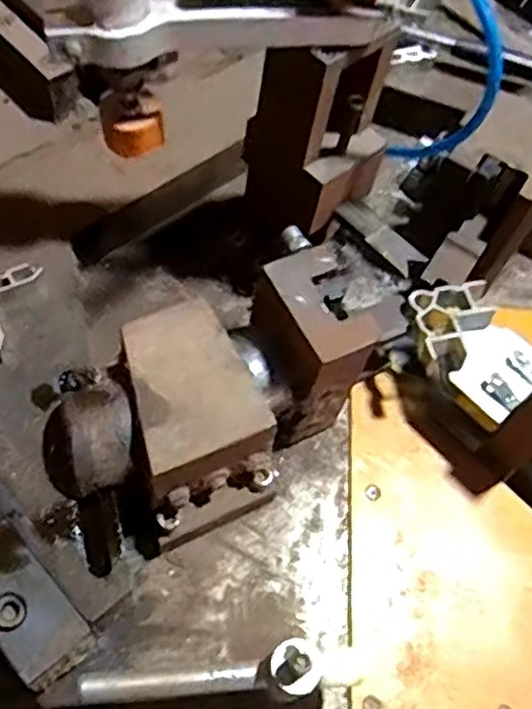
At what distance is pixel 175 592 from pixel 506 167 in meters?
0.385

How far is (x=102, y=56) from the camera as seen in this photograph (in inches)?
15.96

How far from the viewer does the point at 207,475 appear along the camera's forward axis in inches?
17.91

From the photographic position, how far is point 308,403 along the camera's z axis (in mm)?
473

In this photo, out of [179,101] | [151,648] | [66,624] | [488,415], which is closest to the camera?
[66,624]

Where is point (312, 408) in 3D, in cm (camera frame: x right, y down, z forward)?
(3.2, 3.7, 48.9)

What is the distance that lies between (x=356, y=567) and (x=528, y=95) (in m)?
0.439

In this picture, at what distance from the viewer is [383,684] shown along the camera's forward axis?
455 mm

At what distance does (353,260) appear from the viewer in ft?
2.070

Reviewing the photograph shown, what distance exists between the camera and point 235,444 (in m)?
0.433

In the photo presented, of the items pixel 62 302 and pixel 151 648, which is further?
pixel 62 302

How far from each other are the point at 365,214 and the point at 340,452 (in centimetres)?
18.0

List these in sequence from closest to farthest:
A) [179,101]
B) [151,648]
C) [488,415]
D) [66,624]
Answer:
[66,624] < [151,648] < [488,415] < [179,101]

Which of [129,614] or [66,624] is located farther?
[129,614]

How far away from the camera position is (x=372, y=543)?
0.503 meters

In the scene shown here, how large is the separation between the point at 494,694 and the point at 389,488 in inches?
5.85

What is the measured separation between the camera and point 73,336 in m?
0.502

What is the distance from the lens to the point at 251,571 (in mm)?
485

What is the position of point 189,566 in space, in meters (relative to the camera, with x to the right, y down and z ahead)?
(-0.052, 0.144, 0.479)

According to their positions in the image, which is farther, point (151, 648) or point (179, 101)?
point (179, 101)

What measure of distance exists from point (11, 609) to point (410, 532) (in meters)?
0.271

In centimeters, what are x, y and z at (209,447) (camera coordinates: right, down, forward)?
(-3.4, 5.6, 42.8)

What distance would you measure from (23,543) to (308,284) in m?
0.239
